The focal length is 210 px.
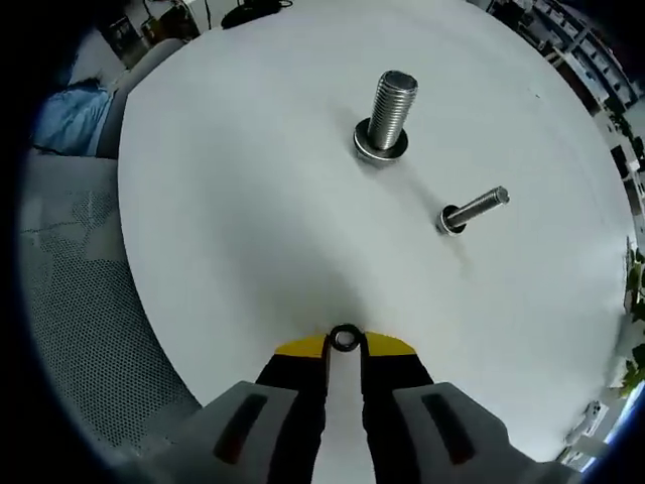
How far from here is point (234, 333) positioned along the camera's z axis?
0.121 meters

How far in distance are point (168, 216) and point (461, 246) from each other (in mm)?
228

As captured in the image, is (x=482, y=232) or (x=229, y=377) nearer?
(x=229, y=377)

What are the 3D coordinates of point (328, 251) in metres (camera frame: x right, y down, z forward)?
(-0.008, 0.007, 0.131)

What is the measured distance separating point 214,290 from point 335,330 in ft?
0.282

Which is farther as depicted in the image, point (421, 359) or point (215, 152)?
point (215, 152)

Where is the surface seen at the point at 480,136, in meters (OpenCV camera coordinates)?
(0.131, -0.097, 0.151)

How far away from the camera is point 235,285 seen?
12.6cm

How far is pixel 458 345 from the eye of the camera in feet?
0.400

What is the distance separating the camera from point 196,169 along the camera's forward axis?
139 millimetres

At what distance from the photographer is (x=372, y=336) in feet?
0.334

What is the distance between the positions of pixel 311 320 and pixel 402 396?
0.266 feet

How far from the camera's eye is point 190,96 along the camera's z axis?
0.155m

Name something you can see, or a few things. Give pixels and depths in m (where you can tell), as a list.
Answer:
- thinner threaded stud (476, 210): 0.097 m
- grey mesh chair (71, 272)
- white table (252, 232): 0.132 m
- thick threaded stud (387, 111): 0.093 m
- small dark washer (345, 337): 0.121 m

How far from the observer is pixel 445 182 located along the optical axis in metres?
0.141

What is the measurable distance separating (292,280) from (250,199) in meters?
0.063

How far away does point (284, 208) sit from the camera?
0.135 m

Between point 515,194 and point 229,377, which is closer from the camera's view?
point 229,377
